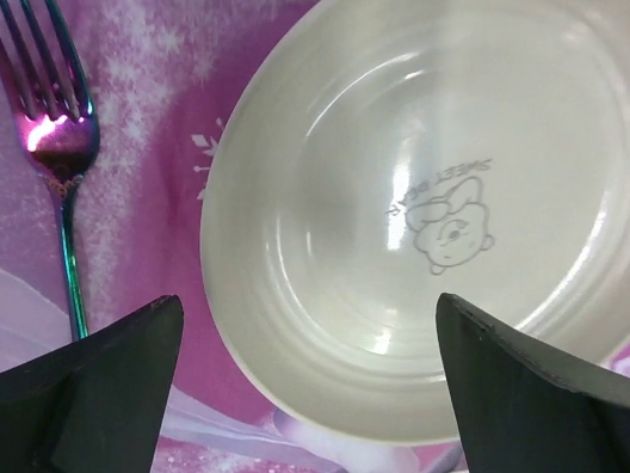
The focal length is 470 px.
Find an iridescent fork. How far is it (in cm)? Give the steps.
Pixel: (53, 109)
Endpoints: (24, 151), (98, 128)
Size in pixels = √((98 - 24)² + (151 - 128)²) = 77 px
Real size ≈ 2.7 cm
Depth = focal length × real size / size in pixels = 470 × 2.7 / 77 = 16.5 cm
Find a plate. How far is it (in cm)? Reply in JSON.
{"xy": [458, 129], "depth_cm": 17.5}
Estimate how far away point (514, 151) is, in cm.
18.3
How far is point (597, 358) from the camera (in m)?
0.212
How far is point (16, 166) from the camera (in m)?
0.161
